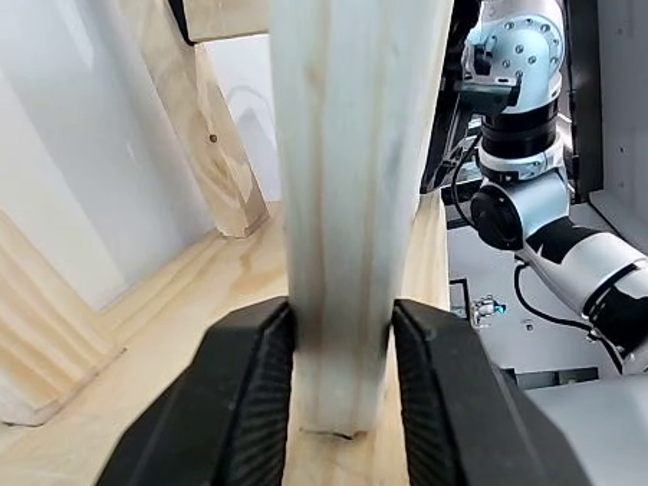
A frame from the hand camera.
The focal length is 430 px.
Input: does the camera sit more than 20 centimetres from the crossbar located at (224, 5)
Answer yes or no.
Output: yes
Input: Along the viewing direction, how far away is pixel (530, 203)? A rough figure will do.
Output: 39 centimetres
Input: Looking at this photo, what's the depth of pixel (131, 117)? A rough figure will do.
Output: 25 centimetres
